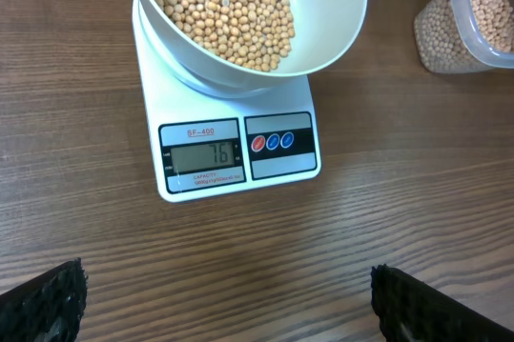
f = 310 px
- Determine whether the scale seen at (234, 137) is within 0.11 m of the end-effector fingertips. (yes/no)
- No
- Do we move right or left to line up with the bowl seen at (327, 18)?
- Right
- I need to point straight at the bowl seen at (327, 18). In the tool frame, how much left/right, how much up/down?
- Right 0.074 m / up 0.074 m
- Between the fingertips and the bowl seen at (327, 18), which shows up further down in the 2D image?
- The fingertips
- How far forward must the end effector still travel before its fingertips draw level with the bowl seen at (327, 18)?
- 0.207 m
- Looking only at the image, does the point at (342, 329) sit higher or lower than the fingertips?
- Lower
